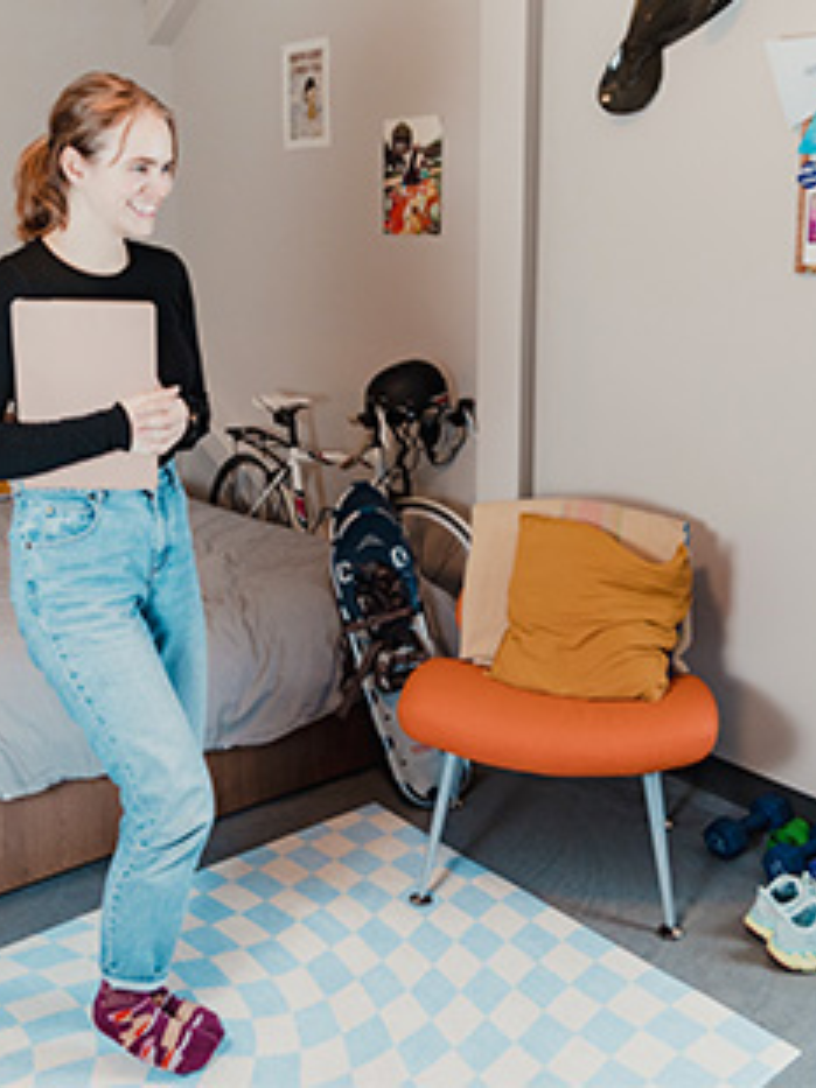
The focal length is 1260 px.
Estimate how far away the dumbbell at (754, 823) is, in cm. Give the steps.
Opposite edges: (705, 848), (791, 805)
Real size ≈ 21.6 cm
Size in pixels = sqrt((791 - 705)^2 + (848 - 805)^2) = 96 px
Depth = focal length * real size / size in pixels = 1260 * 21.6 / 96 = 283.5 cm
